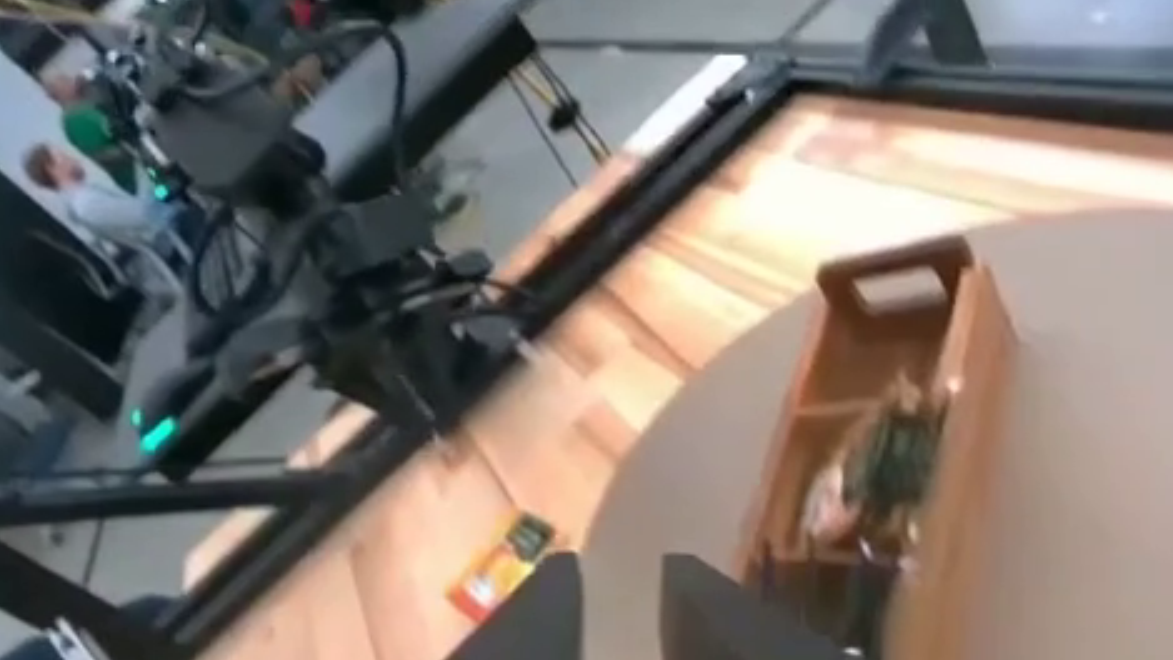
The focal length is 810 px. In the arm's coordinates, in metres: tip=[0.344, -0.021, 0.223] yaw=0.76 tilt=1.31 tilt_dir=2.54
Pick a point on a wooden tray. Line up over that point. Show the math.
Wooden tray: pixel (859, 356)
Where the gripper would land: below the image
Error right in the image ≈ 0.033 m
Error up in the image ≈ 0.275 m
Image right, in the arm's axes = (cos(yaw), sin(yaw)) = (cos(0.76), sin(0.76)) = (0.725, 0.689)
Image up, in the arm's axes = (-sin(yaw), cos(yaw)) = (-0.689, 0.725)
Move = error right · image right + error up · image up = 0.033 · (0.725, 0.689) + 0.275 · (-0.689, 0.725) = (-0.166, 0.222) m
Goal = tip + move = (0.344, -0.021) + (-0.166, 0.222) = (0.178, 0.201) m
Distance to move = √((-0.166)² + 0.222²) = 0.277 m
Lined up before the move (within 0.02 m)? 0.277 ≥ 0.02, so no
